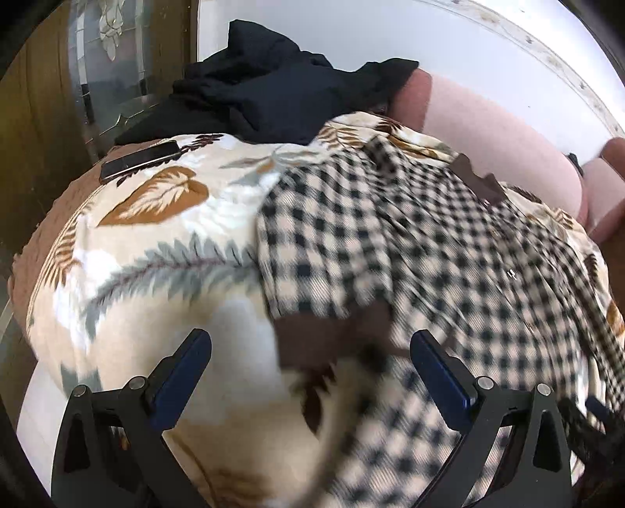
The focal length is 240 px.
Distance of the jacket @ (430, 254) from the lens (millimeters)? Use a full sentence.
The jacket @ (430, 254) has a depth from the camera of 236 millimetres.

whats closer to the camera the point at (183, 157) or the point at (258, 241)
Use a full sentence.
Of the point at (183, 157) and the point at (258, 241), the lower depth value goes to the point at (258, 241).

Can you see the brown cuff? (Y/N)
Y

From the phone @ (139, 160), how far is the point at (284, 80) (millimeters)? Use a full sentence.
The 3D distance between the phone @ (139, 160) and the point at (284, 80) comes to 307 millimetres.

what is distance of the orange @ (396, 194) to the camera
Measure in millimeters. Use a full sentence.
I can't answer that: there isn't an orange in the photo.

